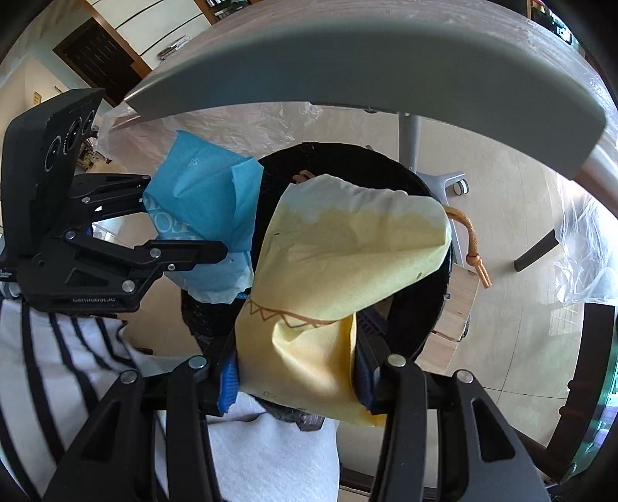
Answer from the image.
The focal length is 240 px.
- How far back from the lens is the point at 169,347? [cm]
- 99.2 cm
- Estimate how far from the lens the yellow bag at 340,262 is. [cm]
- 8.8 cm
- Measure the straight-line distance from the point at 280,257 to the point at 291,351. [cm]
- 3.8 cm
